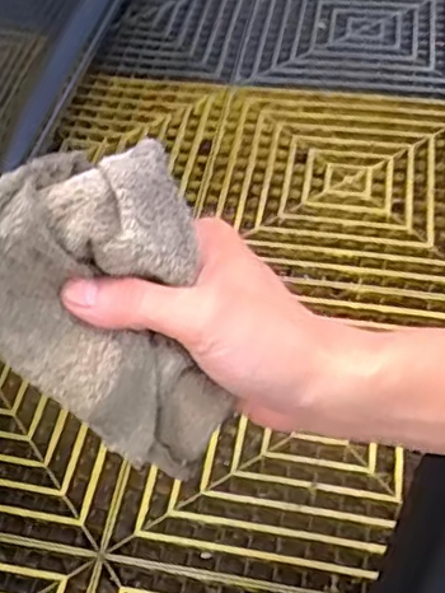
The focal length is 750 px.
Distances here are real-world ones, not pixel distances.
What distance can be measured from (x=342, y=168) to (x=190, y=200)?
0.269 metres

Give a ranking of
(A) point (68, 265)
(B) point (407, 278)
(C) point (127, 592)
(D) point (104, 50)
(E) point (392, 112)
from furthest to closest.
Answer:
(D) point (104, 50), (E) point (392, 112), (B) point (407, 278), (C) point (127, 592), (A) point (68, 265)

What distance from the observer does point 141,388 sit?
1.061ft

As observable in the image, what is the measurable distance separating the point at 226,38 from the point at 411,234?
0.706 meters

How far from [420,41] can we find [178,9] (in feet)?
1.839

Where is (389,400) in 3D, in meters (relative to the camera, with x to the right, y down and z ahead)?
(0.074, 0.046, 0.338)

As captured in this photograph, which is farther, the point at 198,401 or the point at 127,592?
the point at 127,592

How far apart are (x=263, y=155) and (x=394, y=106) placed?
0.251 meters

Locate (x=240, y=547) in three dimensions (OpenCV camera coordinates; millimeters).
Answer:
(23, 308, 905)

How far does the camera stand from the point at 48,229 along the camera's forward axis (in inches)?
12.02

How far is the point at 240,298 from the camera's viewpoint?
32.5 cm

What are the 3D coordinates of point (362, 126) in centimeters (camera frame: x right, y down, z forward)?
(24.8, -30.0, 138.1)

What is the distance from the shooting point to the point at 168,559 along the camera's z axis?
35.30 inches

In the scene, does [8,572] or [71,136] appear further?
[71,136]

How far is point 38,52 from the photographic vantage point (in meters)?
1.537

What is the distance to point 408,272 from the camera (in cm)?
116.4

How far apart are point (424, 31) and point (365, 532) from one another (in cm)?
108.1

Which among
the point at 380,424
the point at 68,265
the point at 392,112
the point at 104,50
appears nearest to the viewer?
the point at 68,265

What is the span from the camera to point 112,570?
2.938 ft

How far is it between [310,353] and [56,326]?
111mm

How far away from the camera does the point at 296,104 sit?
145.7 cm

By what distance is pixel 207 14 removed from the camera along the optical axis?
174.4cm

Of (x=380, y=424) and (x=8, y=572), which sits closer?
(x=380, y=424)
